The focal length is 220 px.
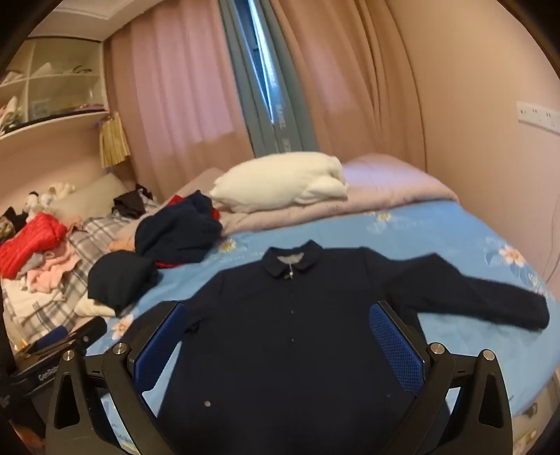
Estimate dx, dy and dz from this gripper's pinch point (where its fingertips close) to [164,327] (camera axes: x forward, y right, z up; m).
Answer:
(-0.045, -0.054, -0.004)

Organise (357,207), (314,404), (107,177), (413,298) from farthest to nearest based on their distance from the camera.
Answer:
(107,177) → (357,207) → (413,298) → (314,404)

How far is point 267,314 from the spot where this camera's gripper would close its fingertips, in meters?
0.364

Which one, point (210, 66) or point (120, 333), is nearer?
point (120, 333)

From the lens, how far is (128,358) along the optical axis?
0.060 m

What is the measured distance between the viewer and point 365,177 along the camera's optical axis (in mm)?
945

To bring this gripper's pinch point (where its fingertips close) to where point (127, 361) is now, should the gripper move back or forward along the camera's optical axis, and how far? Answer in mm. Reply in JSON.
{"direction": "back", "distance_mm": 70}

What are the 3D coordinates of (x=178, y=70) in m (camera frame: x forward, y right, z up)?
(1.094, -0.739, 1.258)

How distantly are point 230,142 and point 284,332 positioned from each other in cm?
137.6

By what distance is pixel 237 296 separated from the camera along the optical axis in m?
0.541

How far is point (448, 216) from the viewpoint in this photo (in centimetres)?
60.8

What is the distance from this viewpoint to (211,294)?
56.0 centimetres

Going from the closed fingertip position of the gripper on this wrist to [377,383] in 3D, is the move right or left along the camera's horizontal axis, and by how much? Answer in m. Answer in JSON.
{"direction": "right", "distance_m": 0.158}

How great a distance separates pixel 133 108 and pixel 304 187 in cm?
155.2

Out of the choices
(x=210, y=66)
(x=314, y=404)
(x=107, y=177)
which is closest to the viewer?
(x=314, y=404)

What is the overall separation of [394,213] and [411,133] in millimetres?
1026

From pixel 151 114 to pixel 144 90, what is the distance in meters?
0.240

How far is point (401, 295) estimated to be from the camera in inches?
14.95

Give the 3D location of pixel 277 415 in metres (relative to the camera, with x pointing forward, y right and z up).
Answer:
(0.259, -0.001, -0.277)

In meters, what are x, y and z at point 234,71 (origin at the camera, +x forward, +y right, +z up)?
(1.113, -0.301, 1.154)

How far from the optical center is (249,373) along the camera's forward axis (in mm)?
342

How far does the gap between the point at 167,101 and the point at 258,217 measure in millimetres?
1259

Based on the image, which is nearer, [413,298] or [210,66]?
[413,298]

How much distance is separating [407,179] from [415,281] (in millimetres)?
637

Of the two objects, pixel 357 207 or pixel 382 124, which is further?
pixel 382 124

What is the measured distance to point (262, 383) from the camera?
1.047 feet

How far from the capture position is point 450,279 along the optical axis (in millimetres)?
350
